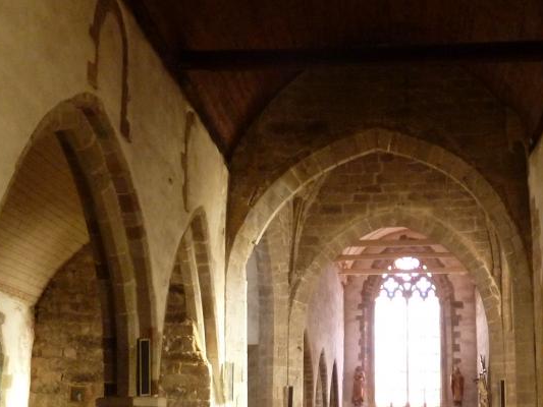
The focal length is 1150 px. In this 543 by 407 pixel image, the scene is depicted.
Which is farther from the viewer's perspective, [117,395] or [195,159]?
[195,159]

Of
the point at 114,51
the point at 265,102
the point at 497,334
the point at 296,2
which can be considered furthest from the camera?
the point at 497,334

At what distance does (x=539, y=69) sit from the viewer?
33.7 feet

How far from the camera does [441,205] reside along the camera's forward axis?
1459cm

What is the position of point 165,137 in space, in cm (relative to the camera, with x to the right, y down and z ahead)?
(-85, -53, 932)

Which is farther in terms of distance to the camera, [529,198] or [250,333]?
[250,333]

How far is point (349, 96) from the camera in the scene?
39.5ft

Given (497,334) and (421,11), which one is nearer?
(421,11)

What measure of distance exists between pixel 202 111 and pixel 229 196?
5.27 feet

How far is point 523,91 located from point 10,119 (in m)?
6.39

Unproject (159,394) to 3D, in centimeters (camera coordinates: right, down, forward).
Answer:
(-87, 148, 896)

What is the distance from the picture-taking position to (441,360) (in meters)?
25.3

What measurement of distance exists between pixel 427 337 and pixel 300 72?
14734mm

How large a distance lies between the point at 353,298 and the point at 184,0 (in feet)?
56.4

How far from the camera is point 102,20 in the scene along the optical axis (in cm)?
772

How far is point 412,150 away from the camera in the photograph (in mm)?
11883

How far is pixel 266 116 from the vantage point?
475 inches

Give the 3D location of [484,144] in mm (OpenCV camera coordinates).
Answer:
(2199, -605, 11802)

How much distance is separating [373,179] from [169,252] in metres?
5.78

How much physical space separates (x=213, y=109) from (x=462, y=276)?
614 inches

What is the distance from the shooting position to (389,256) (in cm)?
1980

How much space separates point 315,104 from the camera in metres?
12.0

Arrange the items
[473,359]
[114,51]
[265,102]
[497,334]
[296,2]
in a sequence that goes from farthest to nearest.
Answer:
[473,359], [497,334], [265,102], [296,2], [114,51]
